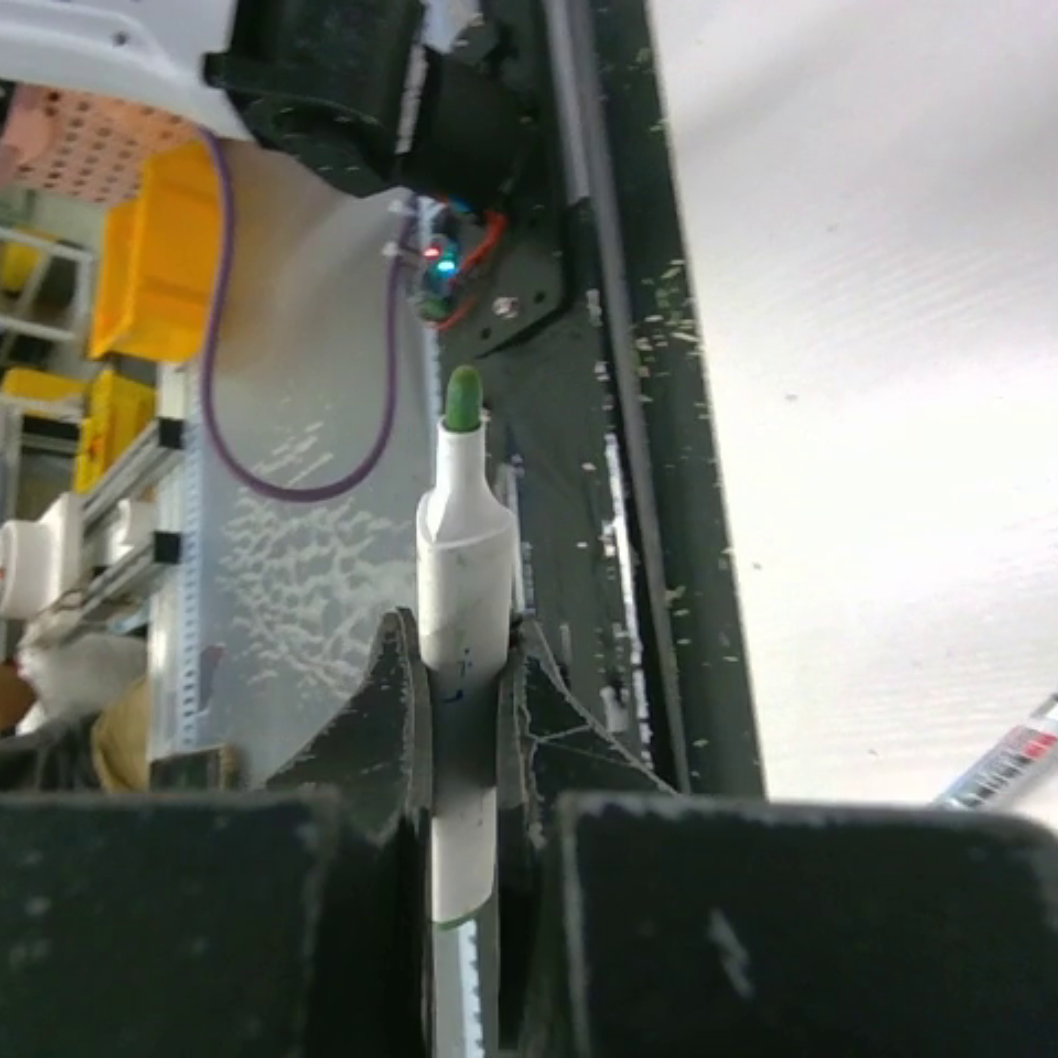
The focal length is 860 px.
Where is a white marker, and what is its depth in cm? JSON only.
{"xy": [466, 530], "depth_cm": 10.9}
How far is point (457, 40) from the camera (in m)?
0.474
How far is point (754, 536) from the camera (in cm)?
30.3
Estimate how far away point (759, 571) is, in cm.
30.1
